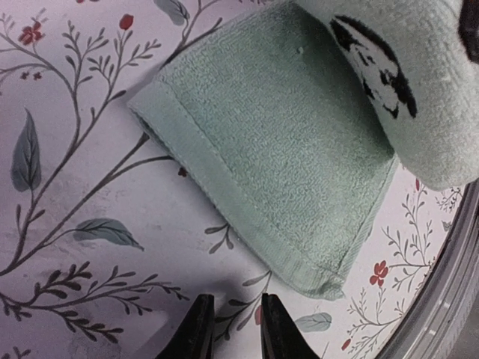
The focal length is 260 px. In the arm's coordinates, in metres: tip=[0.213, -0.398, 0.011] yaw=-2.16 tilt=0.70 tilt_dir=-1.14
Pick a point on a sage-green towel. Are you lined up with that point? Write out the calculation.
Sage-green towel: pixel (263, 111)
Going straight down, the gripper lands at: (231, 299)
Offset right in the image ≈ 0.011 m
Offset up in the image ≈ 0.081 m
Image right, in the arm's axes = (cos(yaw), sin(yaw)) = (cos(-2.16), sin(-2.16)) = (-0.556, -0.831)
Image up, in the arm's axes = (-sin(yaw), cos(yaw)) = (0.831, -0.556)
Move = offset right · image right + offset up · image up = 0.011 · (-0.556, -0.831) + 0.081 · (0.831, -0.556) = (0.061, -0.054) m
New position = tip + move = (0.213, -0.398) + (0.061, -0.054) = (0.274, -0.452) m
Distance to move = √(0.061² + (-0.054)²) = 0.081 m
Lined up (within 0.02 m)? 0.081 ≥ 0.02, so no
